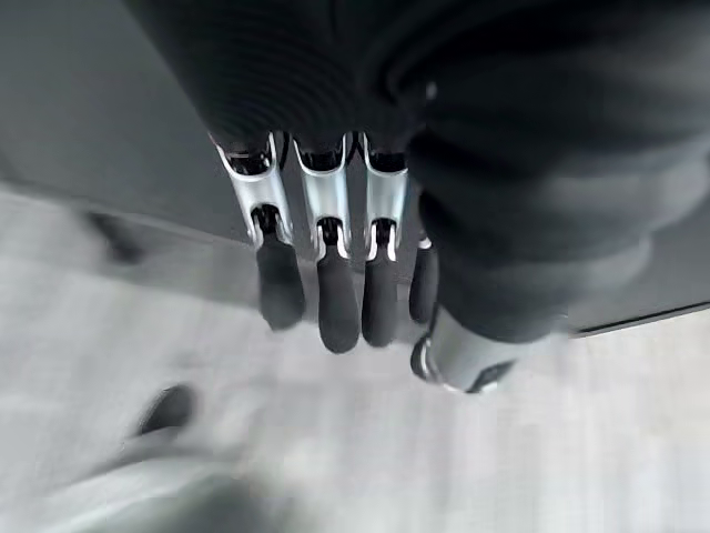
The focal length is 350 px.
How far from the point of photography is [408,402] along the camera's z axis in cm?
68.9

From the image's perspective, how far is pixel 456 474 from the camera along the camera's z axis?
69.2 centimetres

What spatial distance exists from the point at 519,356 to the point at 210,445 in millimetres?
547

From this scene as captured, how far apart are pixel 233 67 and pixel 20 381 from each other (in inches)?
23.83

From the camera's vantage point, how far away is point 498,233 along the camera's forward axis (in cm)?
6.6

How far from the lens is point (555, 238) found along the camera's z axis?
62 millimetres

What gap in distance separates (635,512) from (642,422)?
0.236 metres

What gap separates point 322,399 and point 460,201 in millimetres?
596

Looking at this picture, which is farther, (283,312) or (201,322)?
(201,322)

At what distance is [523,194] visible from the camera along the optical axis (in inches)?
2.27

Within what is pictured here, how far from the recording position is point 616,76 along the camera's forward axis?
0.041 meters

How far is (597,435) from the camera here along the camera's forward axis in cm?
89.5

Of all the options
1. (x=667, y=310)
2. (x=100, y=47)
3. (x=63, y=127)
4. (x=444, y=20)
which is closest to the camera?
(x=444, y=20)

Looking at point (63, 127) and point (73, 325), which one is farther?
point (73, 325)

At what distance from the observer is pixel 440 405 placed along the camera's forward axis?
0.721 metres

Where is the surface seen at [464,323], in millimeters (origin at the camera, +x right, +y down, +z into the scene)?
(27, 10, 93)

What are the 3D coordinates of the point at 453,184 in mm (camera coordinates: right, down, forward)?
(17, -19, 65)

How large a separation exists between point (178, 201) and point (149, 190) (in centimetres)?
2.3

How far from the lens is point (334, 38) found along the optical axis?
5.4 cm

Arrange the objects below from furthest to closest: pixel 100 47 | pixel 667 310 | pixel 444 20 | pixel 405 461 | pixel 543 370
pixel 543 370
pixel 405 461
pixel 667 310
pixel 100 47
pixel 444 20

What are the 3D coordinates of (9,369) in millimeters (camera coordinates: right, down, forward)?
(-467, 107, 456)

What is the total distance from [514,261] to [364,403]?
2.033 feet

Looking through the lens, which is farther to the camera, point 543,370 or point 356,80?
point 543,370
